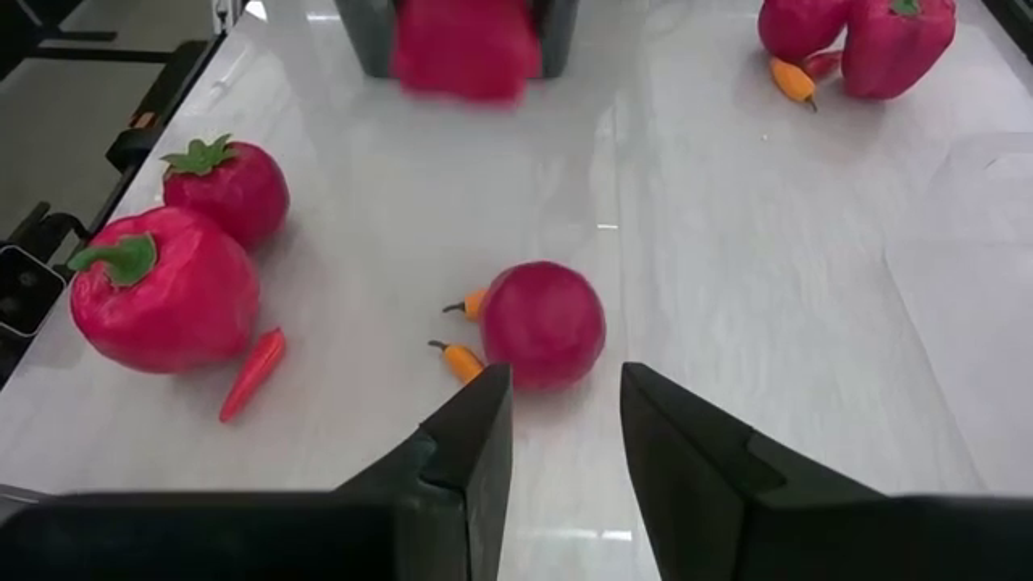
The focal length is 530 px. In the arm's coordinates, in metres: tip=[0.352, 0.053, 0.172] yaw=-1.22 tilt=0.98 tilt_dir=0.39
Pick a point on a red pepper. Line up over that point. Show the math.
Red pepper: at (167, 281)
Going straight down, the gripper lands at: (562, 541)
Error right in the picture ≈ -0.181 m
Error up in the picture ≈ 0.097 m
Picture right, in the arm's axes = (cos(yaw), sin(yaw)) = (cos(-1.22), sin(-1.22)) = (0.344, -0.939)
Picture up, in the arm's axes = (-sin(yaw), cos(yaw)) = (0.939, 0.344)
Move = error right · picture right + error up · picture up = -0.181 · (0.344, -0.939) + 0.097 · (0.939, 0.344) = (0.029, 0.203) m
New position = tip + move = (0.352, 0.053) + (0.029, 0.203) = (0.381, 0.256) m
Distance to move = √(0.029² + 0.203²) = 0.205 m
Lined up before the move (within 0.02 m)? 0.205 ≥ 0.02, so no
